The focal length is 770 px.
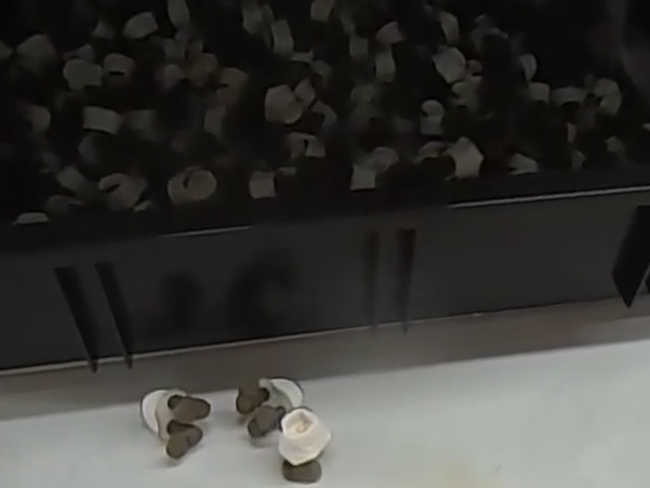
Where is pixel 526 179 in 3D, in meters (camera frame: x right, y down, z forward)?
(0.103, -0.032, 0.391)

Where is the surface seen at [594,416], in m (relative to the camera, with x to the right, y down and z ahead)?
(0.127, 0.081, 0.351)

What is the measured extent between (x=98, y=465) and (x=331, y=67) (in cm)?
27.7

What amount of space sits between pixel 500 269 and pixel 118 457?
225 mm

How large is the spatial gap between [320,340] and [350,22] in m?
0.22

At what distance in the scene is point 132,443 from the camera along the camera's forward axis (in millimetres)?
344

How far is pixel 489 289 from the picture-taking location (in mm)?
430

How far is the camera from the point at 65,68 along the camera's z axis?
459mm

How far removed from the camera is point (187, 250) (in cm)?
39.9

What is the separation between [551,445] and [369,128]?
0.699 feet

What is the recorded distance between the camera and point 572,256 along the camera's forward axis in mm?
429

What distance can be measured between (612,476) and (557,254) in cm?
13.9

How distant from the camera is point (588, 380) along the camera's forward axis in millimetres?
364

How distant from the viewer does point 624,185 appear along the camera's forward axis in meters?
0.39

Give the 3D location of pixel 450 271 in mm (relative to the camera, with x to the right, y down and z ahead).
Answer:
(71, 16, 430)

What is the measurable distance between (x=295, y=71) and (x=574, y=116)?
172 millimetres

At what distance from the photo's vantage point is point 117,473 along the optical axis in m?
0.34

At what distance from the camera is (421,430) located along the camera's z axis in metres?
0.35
